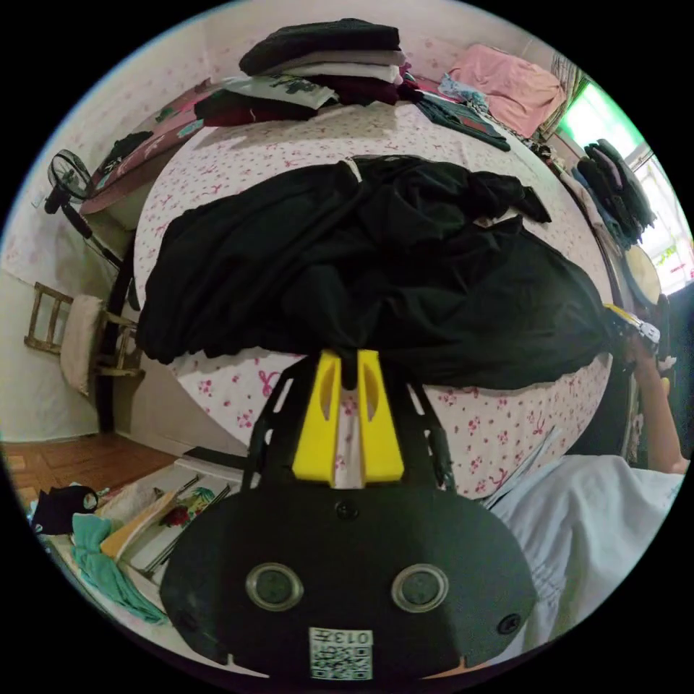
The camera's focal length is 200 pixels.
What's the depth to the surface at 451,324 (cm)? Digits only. 21.4
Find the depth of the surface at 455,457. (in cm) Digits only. 20.3
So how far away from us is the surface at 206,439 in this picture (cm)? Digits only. 98.3
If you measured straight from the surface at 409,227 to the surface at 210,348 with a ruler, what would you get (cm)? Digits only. 25.0
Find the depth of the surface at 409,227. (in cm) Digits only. 19.4
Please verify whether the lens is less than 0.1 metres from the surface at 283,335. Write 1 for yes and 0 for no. 0
